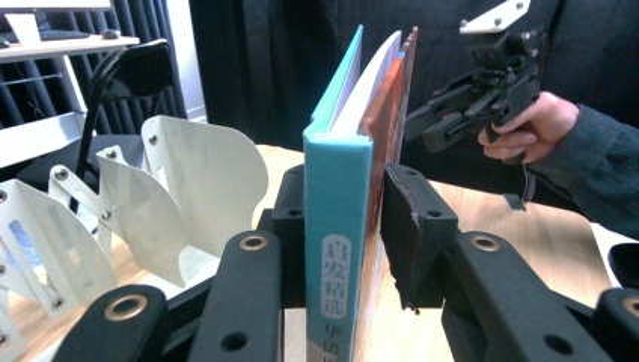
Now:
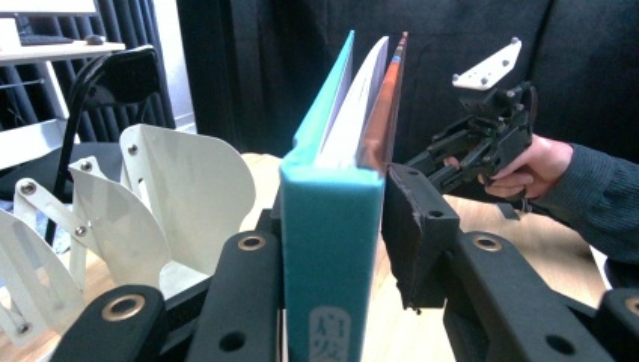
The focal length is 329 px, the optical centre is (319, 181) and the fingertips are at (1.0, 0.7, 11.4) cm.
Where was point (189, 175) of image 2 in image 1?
[205, 164]
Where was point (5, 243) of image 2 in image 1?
[42, 225]
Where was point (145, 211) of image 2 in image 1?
[166, 197]
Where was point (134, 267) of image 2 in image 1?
[155, 251]
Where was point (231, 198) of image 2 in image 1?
[245, 186]
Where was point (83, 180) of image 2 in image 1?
[109, 167]
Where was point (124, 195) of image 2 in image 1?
[146, 181]
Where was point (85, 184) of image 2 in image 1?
[110, 171]
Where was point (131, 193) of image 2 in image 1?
[154, 180]
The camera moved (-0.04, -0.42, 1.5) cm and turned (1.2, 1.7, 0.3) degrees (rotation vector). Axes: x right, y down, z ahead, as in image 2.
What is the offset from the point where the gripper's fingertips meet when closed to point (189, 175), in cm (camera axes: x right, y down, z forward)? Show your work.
In image 1: (205, 164)
Lens distortion: small
With the camera's turn undone = (205, 164) rotated by (-1.2, -1.7, -0.3) degrees = (194, 171)
Disparity in x = 194 − 189 = 5 px, too small to triangulate
Depth ≈ 31.9 cm
Right of the camera = (x − centre x) × depth / focal length = (189 − 319) × 31.9 / 329 = -12.6 cm
Down from the camera = (y − centre y) × depth / focal length = (175 − 181) × 31.9 / 329 = -0.6 cm
Offset = (right, down, depth) − fingertips = (-12.6, -0.6, 31.9) − (1.0, 0.7, 11.4) = (-13.6, -1.3, 20.5) cm
Between the fingers? no
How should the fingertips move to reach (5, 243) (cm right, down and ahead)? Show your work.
In image 1: (42, 225)
Lens distortion: small
With the camera's turn undone = (42, 225) rotated by (-1.2, -1.7, -0.3) degrees = (24, 235)
Disparity in x = 24 − 5 = 19 px
Pixels from centre = 24 − 319 = -295 px
Depth = (focal length × move right − pixels from centre × move ahead) / disparity = (329 × (-0.04) − (-295) × 1.5) / 19 = (-13.16 − (-442.5)) / 19 = 429.34 / 19 = 22.6 cm
Right of the camera ≈ -21.8 cm
Down from the camera ≈ 4.3 cm
Offset = (right, down, depth) − fingertips = (-21.8, 4.3, 22.6) − (1.0, 0.7, 11.4) = (-22.8, 3.6, 11.2) cm
Between the fingers? no
